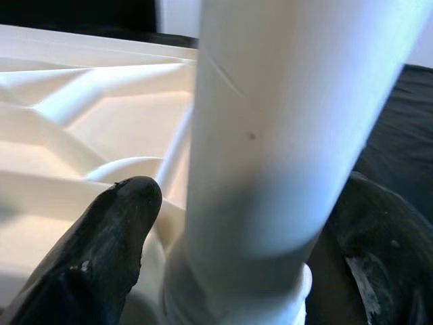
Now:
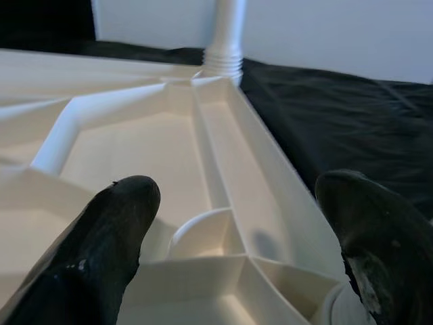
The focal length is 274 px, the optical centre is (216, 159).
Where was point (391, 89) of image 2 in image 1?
out of view
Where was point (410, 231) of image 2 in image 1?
on the gripper
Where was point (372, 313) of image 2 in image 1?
on the gripper
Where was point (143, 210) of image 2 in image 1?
on the gripper
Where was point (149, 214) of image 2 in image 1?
on the gripper
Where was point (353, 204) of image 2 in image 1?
on the gripper
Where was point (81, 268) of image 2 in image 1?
on the gripper
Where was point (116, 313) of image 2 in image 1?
on the gripper
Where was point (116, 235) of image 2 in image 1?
on the gripper
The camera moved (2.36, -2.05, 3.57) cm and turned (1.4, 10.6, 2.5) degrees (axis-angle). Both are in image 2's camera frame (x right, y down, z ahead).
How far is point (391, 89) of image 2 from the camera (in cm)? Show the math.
Match in image 1: out of view, so can't triangulate
Depth: about 55.6 cm
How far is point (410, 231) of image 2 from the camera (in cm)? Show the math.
Match in image 1: it moves with the camera, so can't triangulate
Depth: about 6.2 cm
